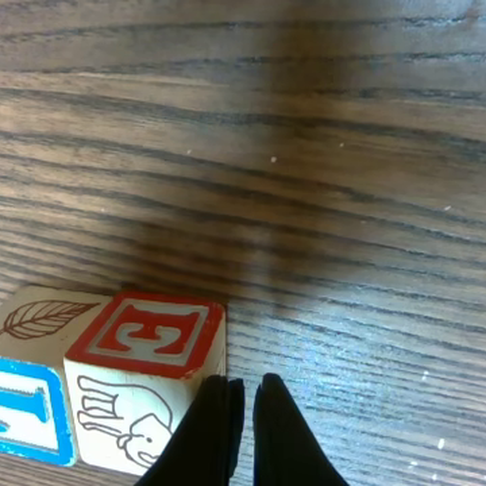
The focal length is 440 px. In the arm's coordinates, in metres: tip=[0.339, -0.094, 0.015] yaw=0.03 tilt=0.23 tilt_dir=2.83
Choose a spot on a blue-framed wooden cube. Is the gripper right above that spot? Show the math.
Blue-framed wooden cube: at (14, 413)
Where the gripper would land: (245, 342)
Gap right in the picture: about -0.049 m
Gap up in the picture: about -0.008 m
Picture right, in the arm's axes = (cos(yaw), sin(yaw)) = (cos(0.03), sin(0.03)) = (1.000, 0.030)
Picture up, in the arm's axes = (-sin(yaw), cos(yaw)) = (-0.030, 1.000)
Move = gap right * picture right + gap up * picture up = -0.049 * (1.000, 0.030) + (-0.008) * (-0.030, 1.000) = (-0.049, -0.009) m
Goal = tip + move = (0.339, -0.094) + (-0.049, -0.009) = (0.290, -0.103) m
Distance to move = sqrt((-0.049)^2 + (-0.009)^2) = 0.050 m
Lined up (within 0.02 m)? 0.050 >= 0.02, so no
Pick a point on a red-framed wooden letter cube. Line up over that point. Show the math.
Red-framed wooden letter cube: at (151, 336)
Where the gripper would land: (245, 342)
Gap right in the picture: about -0.019 m
Gap up in the picture: about 0.011 m
Picture right, in the arm's axes = (cos(yaw), sin(yaw)) = (cos(0.03), sin(0.03)) = (1.000, 0.030)
Picture up, in the arm's axes = (-sin(yaw), cos(yaw)) = (-0.030, 1.000)
Move = gap right * picture right + gap up * picture up = -0.019 * (1.000, 0.030) + 0.011 * (-0.030, 1.000) = (-0.019, 0.010) m
Goal = tip + move = (0.339, -0.094) + (-0.019, 0.010) = (0.320, -0.084) m
Distance to move = sqrt((-0.019)^2 + 0.010^2) = 0.021 m
Lined up already (within 0.02 m)? 0.021 >= 0.02, so no
